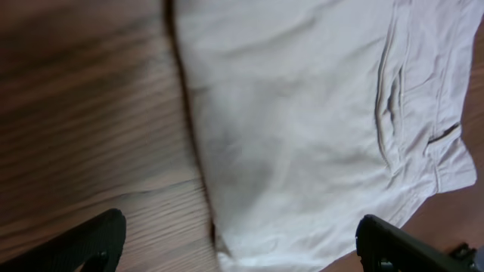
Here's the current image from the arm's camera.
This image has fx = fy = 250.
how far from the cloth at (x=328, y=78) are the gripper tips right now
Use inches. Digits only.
4.7

